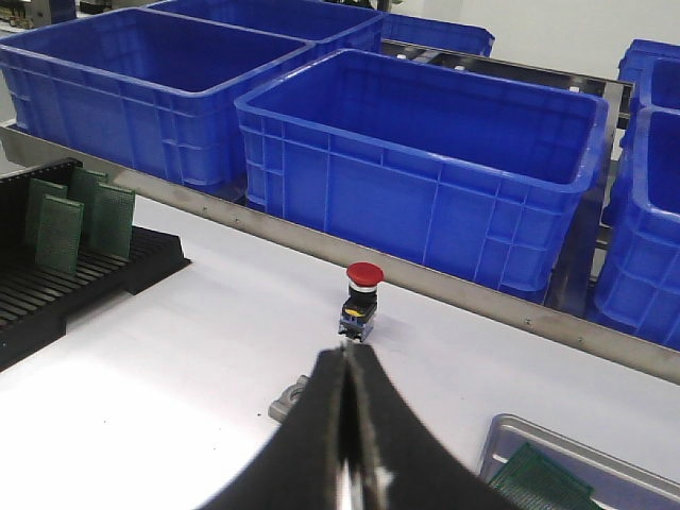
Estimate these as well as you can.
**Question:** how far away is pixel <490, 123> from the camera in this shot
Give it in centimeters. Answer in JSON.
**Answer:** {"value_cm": 82.6}

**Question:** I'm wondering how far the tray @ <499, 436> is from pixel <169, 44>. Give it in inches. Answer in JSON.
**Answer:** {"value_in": 37.0}

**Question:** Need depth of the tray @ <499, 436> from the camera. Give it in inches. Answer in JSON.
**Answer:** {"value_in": 18.0}

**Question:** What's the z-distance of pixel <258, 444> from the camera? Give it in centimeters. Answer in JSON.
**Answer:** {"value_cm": 42.3}

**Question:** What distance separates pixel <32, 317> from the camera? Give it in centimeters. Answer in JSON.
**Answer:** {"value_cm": 47.7}

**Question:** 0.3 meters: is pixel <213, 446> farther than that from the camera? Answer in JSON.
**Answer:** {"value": true}

